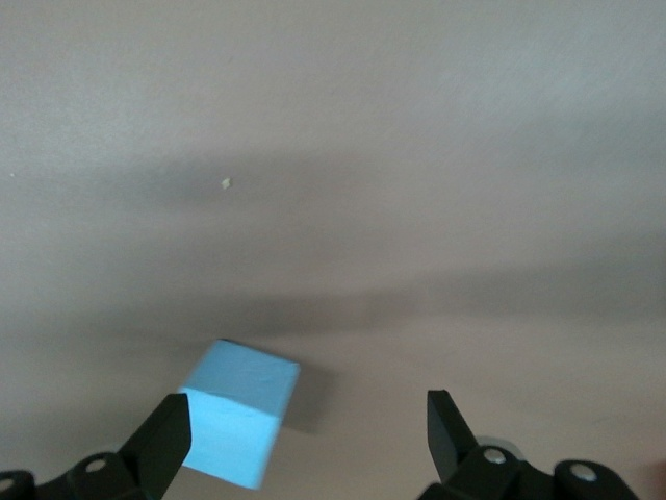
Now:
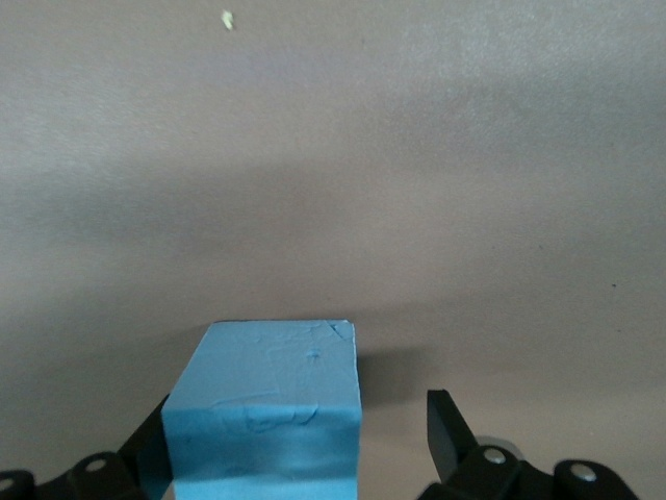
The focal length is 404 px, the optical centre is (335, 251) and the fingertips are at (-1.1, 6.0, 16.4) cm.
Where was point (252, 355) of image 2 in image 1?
[234, 370]
